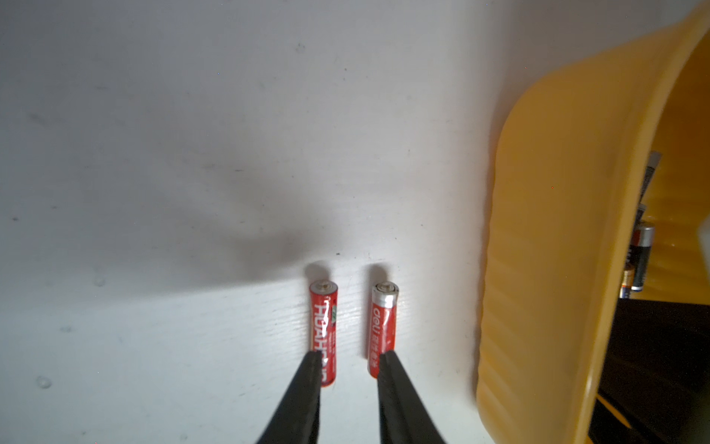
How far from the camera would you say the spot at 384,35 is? 10.4 centimetres
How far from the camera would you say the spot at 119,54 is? 8.2 centimetres
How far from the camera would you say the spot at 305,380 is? 7.8 centimetres
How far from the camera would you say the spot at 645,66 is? 7.4 centimetres
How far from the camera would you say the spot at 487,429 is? 15.8 centimetres
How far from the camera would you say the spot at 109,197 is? 9.0 centimetres
